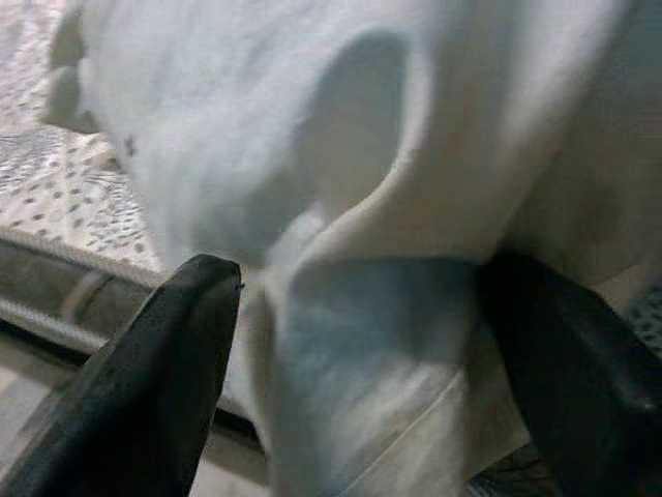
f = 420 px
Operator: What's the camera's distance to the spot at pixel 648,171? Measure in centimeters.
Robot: 7.9
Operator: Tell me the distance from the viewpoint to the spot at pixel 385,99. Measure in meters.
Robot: 0.067
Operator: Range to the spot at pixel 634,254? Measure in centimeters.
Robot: 8.8
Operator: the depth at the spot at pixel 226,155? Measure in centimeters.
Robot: 9.4
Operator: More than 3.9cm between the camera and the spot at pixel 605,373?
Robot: yes
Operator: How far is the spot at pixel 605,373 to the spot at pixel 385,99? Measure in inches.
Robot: 2.1
